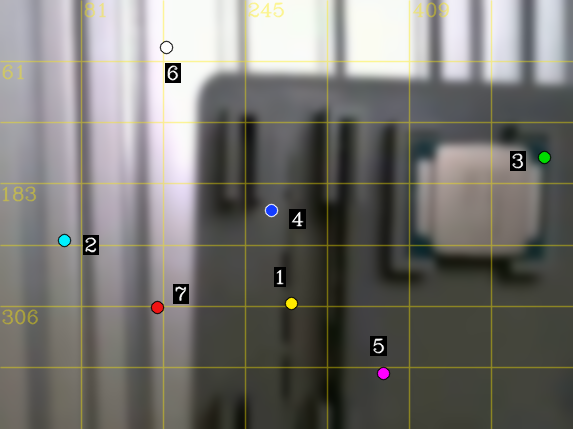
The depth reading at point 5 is 30.2 cm.
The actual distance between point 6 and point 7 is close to 10.2 cm.
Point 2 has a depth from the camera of 29.5 cm.
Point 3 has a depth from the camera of 30.2 cm.
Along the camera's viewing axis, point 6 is 30.2 cm out.
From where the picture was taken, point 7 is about 29.7 cm away.
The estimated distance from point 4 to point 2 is 8.1 cm.
